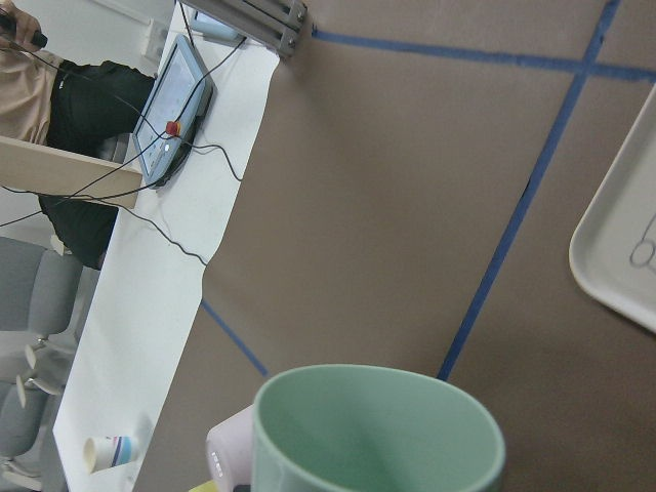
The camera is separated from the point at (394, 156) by 486 mm.
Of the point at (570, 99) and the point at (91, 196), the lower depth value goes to the point at (570, 99).
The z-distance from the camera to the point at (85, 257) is 1386 mm.
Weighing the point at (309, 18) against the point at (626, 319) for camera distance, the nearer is the point at (626, 319).
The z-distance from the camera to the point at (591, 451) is 319 mm.
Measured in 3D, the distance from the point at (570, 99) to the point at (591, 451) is 256 mm.
